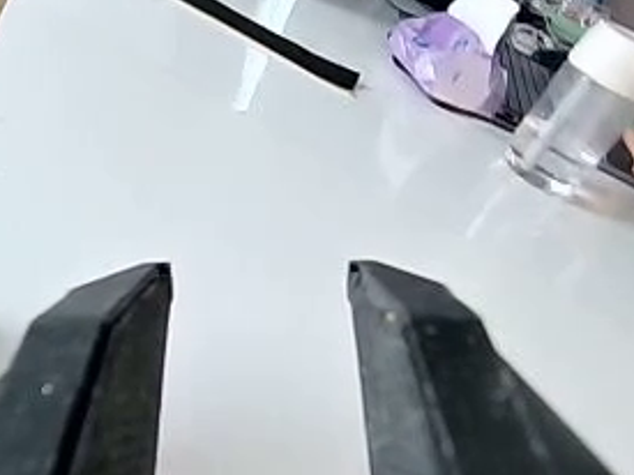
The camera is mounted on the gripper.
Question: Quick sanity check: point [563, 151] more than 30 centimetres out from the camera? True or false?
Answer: true

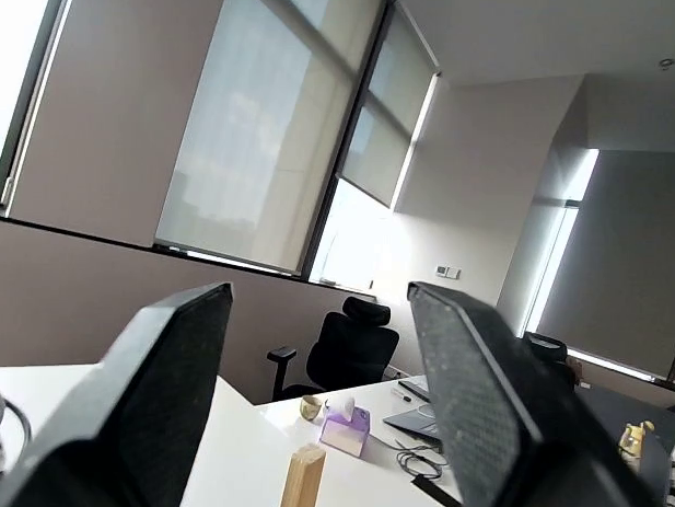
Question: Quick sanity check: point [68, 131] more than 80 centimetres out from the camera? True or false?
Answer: true

